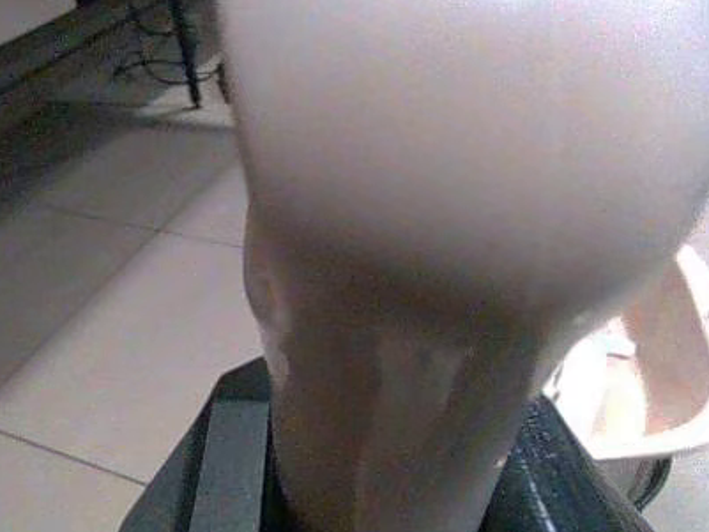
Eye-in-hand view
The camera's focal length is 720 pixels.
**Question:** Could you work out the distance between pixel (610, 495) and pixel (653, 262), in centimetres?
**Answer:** 2

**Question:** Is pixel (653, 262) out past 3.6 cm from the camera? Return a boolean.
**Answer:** true

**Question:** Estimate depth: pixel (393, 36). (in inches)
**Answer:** 2

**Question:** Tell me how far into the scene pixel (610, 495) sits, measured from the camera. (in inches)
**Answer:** 3

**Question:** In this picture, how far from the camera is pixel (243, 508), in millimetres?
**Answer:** 61

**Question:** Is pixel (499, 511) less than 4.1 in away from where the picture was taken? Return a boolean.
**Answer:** true

